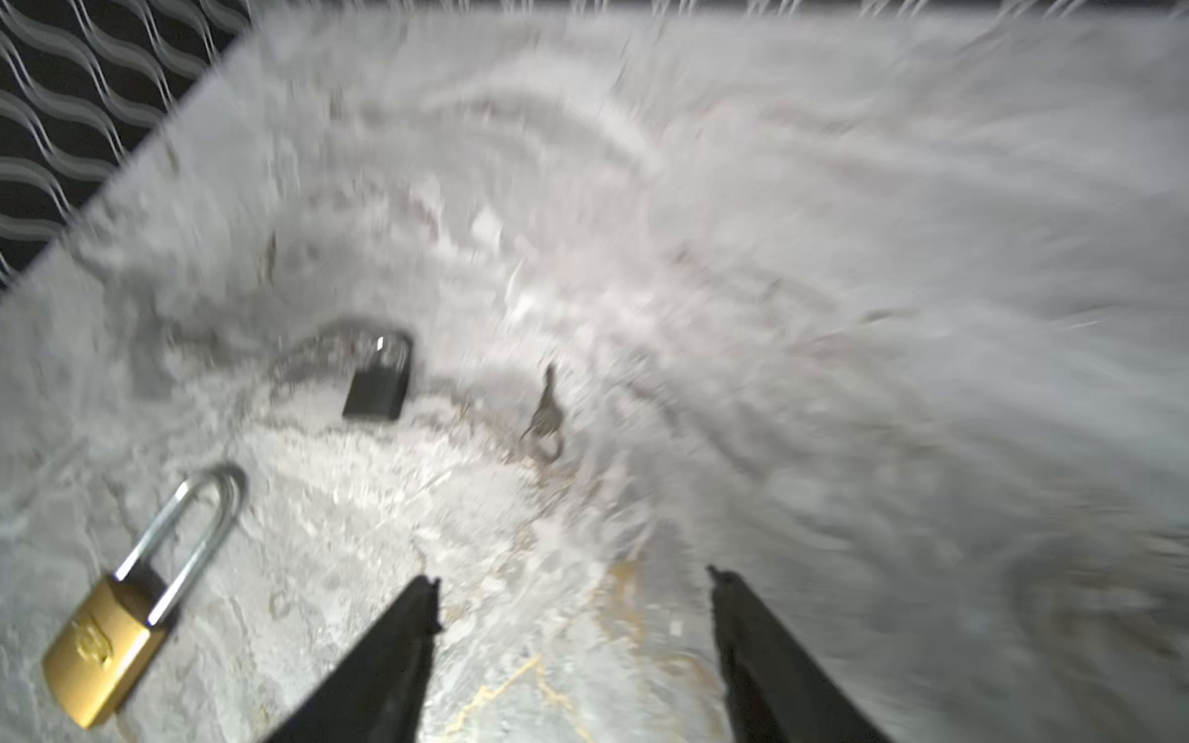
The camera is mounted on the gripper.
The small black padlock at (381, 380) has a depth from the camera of 9.6in.
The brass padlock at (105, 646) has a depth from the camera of 8.4in.
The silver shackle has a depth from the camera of 10.1in.
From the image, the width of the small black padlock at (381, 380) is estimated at 1.2in.
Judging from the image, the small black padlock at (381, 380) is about 2.3in long.
